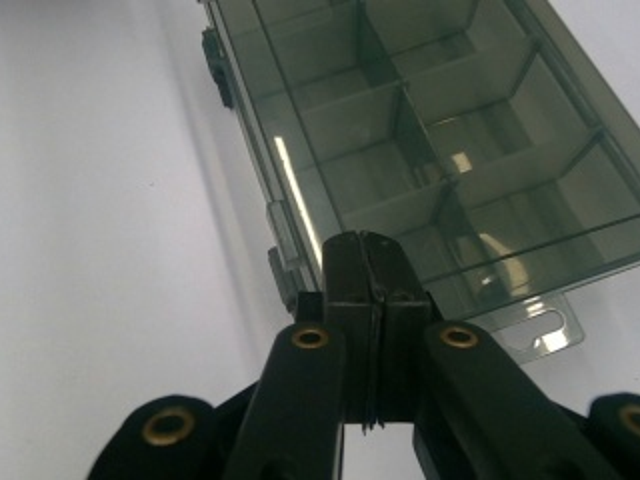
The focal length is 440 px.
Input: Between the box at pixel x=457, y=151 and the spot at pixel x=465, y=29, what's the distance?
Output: about 71 mm
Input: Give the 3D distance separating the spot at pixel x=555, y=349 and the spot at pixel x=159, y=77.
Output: about 232 mm
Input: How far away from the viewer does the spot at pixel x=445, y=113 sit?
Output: about 210 mm
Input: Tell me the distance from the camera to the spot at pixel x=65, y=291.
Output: about 202 mm
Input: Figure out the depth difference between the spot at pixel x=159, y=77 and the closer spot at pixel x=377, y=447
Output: about 70 mm
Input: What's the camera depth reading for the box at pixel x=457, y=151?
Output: about 211 mm
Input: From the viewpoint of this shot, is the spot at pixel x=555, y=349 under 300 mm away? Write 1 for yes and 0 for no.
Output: 1
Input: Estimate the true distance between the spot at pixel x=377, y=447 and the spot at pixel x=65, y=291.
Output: about 156 mm
